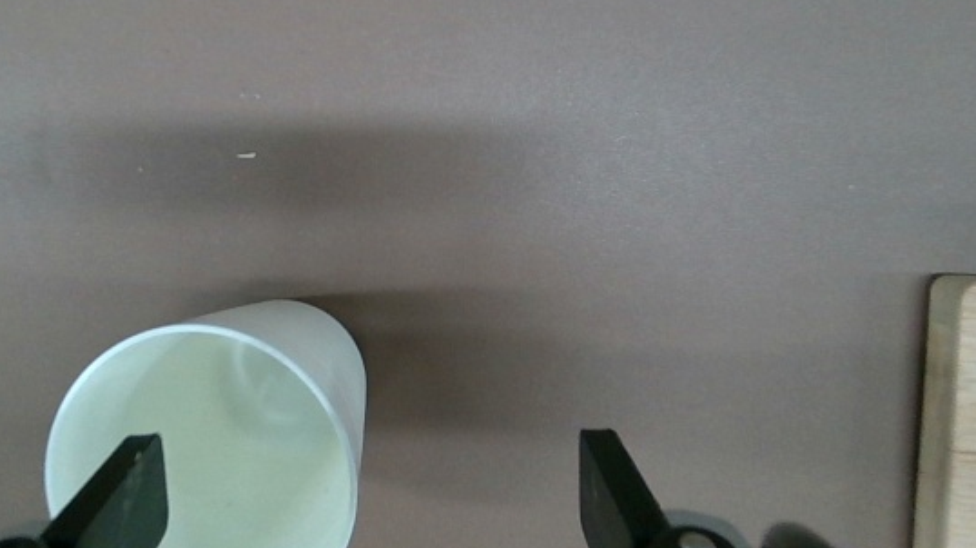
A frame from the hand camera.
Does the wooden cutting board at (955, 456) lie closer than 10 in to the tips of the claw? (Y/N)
Y
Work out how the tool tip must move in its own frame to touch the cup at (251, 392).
1.9 in to the left / 0.9 in down / 3.2 in forward
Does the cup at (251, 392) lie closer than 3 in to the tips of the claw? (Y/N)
N
